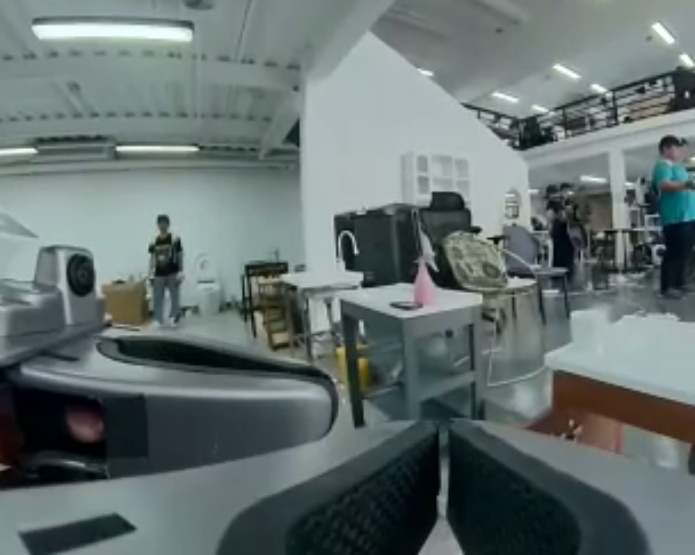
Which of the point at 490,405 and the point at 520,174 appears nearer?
the point at 490,405

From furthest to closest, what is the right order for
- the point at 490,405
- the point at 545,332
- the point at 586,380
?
the point at 545,332 → the point at 490,405 → the point at 586,380

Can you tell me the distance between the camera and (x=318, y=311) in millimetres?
3490

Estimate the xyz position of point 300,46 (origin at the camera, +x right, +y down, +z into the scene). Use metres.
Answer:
(-0.542, -2.147, 2.962)

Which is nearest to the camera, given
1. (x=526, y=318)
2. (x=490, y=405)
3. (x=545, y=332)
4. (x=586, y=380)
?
(x=586, y=380)

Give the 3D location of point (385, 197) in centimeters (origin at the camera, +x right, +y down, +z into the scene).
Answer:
(44.9, -100.3, 426.7)

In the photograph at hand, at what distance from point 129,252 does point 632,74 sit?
31.390 ft

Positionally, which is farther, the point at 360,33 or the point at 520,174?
the point at 520,174

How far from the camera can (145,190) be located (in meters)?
5.533

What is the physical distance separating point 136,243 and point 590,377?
640.9cm

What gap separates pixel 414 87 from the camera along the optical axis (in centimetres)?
447.7

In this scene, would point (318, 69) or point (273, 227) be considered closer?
point (318, 69)

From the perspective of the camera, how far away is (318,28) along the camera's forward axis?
2617 millimetres

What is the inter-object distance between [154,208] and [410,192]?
419.0 cm

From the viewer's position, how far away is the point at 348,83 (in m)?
3.976

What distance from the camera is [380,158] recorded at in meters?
4.225

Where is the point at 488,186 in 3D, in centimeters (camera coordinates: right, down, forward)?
(215.0, -144.3, 495.8)

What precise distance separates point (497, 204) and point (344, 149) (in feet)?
8.748

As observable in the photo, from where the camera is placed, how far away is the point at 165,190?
222.25 inches

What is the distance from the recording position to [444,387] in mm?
1345

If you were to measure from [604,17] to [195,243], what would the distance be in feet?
27.686

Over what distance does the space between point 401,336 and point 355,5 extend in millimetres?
2198

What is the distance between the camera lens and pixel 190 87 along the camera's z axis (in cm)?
388.5
